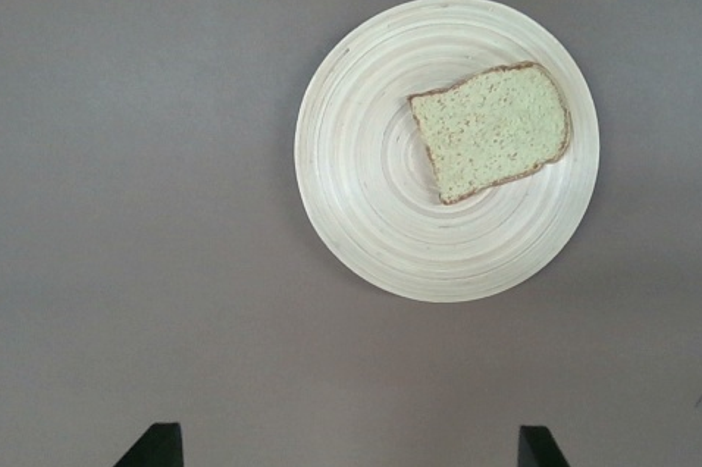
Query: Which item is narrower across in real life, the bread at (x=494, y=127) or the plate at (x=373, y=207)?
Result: bread
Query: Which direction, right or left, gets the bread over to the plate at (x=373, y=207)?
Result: left
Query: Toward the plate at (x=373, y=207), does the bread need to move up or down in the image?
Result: down
